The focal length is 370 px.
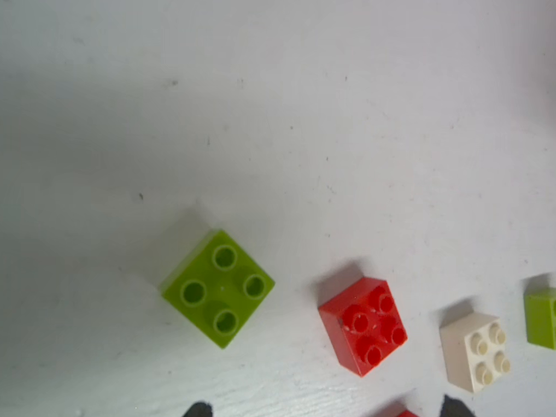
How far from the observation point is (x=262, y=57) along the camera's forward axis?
0.179 metres

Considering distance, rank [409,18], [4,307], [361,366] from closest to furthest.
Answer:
[4,307] → [361,366] → [409,18]

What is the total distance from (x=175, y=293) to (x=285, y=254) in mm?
54

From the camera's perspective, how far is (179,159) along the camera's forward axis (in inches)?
6.43

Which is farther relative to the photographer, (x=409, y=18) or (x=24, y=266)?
(x=409, y=18)

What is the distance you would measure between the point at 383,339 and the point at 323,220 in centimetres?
6.2

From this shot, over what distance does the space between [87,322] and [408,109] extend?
0.602 feet

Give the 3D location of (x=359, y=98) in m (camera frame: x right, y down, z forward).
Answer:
(0.045, -0.056, 0.195)

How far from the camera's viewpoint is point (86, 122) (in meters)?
0.153

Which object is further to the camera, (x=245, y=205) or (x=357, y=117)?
(x=357, y=117)

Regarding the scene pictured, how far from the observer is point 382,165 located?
0.197 m

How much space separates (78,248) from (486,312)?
22.1cm

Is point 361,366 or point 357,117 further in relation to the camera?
point 357,117

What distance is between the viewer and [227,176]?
6.67 inches

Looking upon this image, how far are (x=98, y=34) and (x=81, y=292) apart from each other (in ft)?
0.308

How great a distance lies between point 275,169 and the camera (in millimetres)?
177

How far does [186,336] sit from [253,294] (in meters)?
0.035

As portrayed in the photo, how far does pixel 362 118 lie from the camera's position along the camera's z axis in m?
0.195

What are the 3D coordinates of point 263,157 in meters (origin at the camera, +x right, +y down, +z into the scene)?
(-0.005, -0.022, 0.175)

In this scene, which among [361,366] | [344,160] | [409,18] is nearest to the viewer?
[361,366]

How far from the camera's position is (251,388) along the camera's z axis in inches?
6.52

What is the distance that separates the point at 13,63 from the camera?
14.8cm

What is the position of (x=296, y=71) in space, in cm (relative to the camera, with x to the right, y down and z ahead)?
(1.0, -6.4, 18.4)
